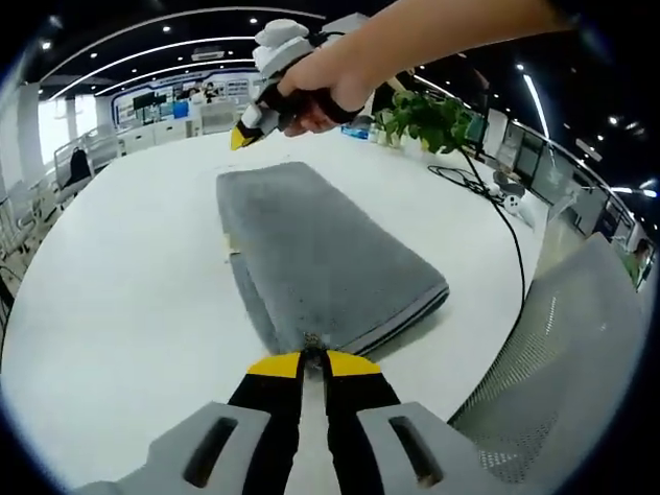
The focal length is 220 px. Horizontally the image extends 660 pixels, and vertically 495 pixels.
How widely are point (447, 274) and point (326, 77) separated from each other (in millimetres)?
261

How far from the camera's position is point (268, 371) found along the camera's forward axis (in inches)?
3.21

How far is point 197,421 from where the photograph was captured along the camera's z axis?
4.2 cm

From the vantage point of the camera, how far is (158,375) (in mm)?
107

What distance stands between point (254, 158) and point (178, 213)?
30.4 cm

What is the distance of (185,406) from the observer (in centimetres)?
9.6

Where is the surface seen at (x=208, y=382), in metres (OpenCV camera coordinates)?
(-0.085, 0.094, 0.117)

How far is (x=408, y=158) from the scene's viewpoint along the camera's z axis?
76.2 cm

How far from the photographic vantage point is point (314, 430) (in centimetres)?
10.5

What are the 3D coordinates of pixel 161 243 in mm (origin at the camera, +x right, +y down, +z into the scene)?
(-212, -6, 220)

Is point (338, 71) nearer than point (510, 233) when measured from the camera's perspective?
Yes

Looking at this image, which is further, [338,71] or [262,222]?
[262,222]

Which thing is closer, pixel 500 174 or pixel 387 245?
pixel 387 245

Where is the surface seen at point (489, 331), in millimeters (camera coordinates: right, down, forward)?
(172, 88, 181)

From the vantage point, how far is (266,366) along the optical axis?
0.09 metres

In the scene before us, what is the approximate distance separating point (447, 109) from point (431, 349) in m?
0.81

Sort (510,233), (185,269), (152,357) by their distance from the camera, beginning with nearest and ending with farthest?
1. (152,357)
2. (185,269)
3. (510,233)

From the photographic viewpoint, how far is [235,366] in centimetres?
13.3

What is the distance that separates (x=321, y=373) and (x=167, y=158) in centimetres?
75.2

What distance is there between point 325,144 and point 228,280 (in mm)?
676

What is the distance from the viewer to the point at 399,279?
0.619 feet

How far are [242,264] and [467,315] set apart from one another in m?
0.24

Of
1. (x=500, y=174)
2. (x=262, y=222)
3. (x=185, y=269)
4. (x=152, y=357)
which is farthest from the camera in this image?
(x=500, y=174)
